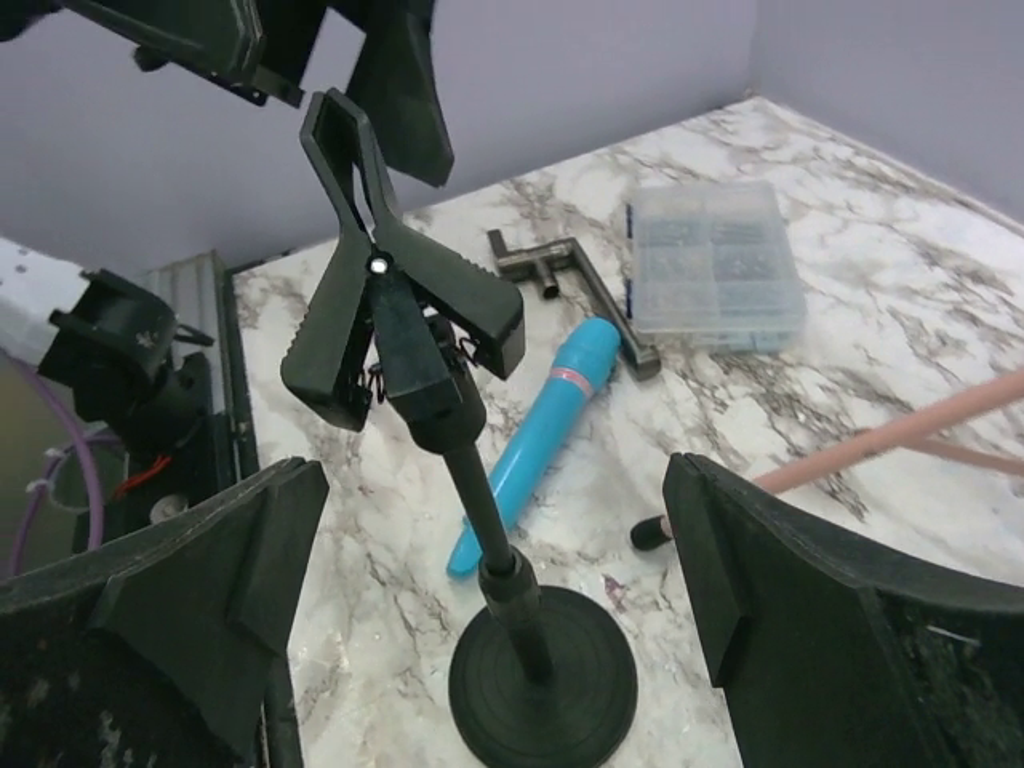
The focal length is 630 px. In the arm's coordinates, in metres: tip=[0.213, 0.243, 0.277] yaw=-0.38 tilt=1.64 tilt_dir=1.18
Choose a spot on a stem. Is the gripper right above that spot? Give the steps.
Stem: at (482, 498)
Going straight down, the gripper lands at: (492, 470)
Gap right in the image ~ -0.012 m
Gap up in the image ~ 0.027 m (measured parallel to the ground, though from here the point appears below the landing spot)
Image right, in the arm's axes = (cos(yaw), sin(yaw)) = (cos(-0.38), sin(-0.38)) = (0.929, -0.371)
Image up, in the arm's axes = (-sin(yaw), cos(yaw)) = (0.371, 0.929)
Move = gap right * image right + gap up * image up = -0.012 * (0.929, -0.371) + 0.027 * (0.371, 0.929) = (-0.001, 0.030) m
New position = tip + move = (0.213, 0.243) + (-0.001, 0.030) = (0.212, 0.273) m
Distance to move = sqrt((-0.001)**2 + 0.030**2) = 0.030 m
Lined up (within 0.02 m)? 0.030 >= 0.02, so no
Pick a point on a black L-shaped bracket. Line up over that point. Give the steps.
Black L-shaped bracket: at (597, 292)
Going straight down, the gripper lands at: (492, 470)
Gap right in the image ~ 0.051 m
Gap up in the image ~ 0.365 m
Image right, in the arm's axes = (cos(yaw), sin(yaw)) = (cos(-0.38), sin(-0.38)) = (0.929, -0.371)
Image up, in the arm's axes = (-sin(yaw), cos(yaw)) = (0.371, 0.929)
Move = gap right * image right + gap up * image up = 0.051 * (0.929, -0.371) + 0.365 * (0.371, 0.929) = (0.183, 0.320) m
New position = tip + move = (0.213, 0.243) + (0.183, 0.320) = (0.396, 0.563) m
Distance to move = sqrt(0.183**2 + 0.320**2) = 0.369 m
Lined up to begin with (within 0.02 m)? 0.369 >= 0.02, so no
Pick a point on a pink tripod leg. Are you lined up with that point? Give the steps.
Pink tripod leg: at (896, 434)
Going straight down, the gripper lands at: (492, 470)
Gap right in the image ~ 0.177 m
Gap up in the image ~ 0.105 m
Image right, in the arm's axes = (cos(yaw), sin(yaw)) = (cos(-0.38), sin(-0.38)) = (0.929, -0.371)
Image up, in the arm's axes = (-sin(yaw), cos(yaw)) = (0.371, 0.929)
Move = gap right * image right + gap up * image up = 0.177 * (0.929, -0.371) + 0.105 * (0.371, 0.929) = (0.203, 0.032) m
New position = tip + move = (0.213, 0.243) + (0.203, 0.032) = (0.416, 0.275) m
Distance to move = sqrt(0.203**2 + 0.032**2) = 0.206 m
Lined up (within 0.02 m)? 0.206 >= 0.02, so no
